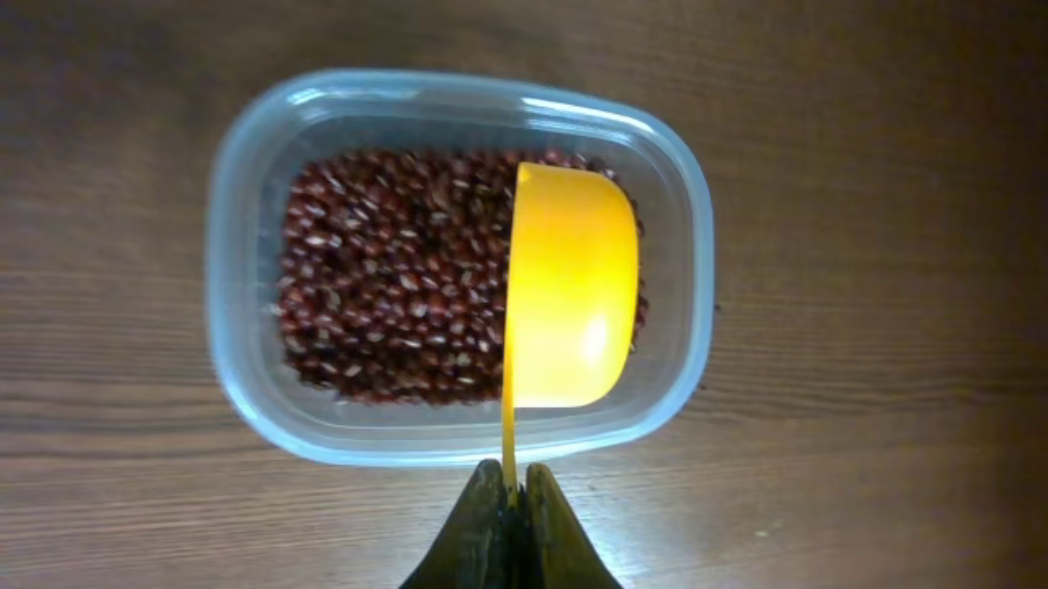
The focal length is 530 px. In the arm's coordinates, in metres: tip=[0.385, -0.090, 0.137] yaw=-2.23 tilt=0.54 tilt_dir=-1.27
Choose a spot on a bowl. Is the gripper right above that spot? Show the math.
Bowl: at (336, 112)
Going straight down, the gripper lands at: (429, 395)
Error right in the picture: about -0.032 m
Error up in the picture: about 0.089 m
Picture right, in the arm's axes = (cos(yaw), sin(yaw)) = (cos(-2.23), sin(-2.23)) = (-0.612, -0.790)
Picture up, in the arm's axes = (-sin(yaw), cos(yaw)) = (0.790, -0.612)
Move = error right * picture right + error up * picture up = -0.032 * (-0.612, -0.790) + 0.089 * (0.790, -0.612) = (0.090, -0.029) m
Goal = tip + move = (0.385, -0.090) + (0.090, -0.029) = (0.475, -0.119) m
Distance to move = sqrt(0.090^2 + (-0.029)^2) = 0.095 m
Lined up (within 0.02 m)? 0.095 >= 0.02, so no
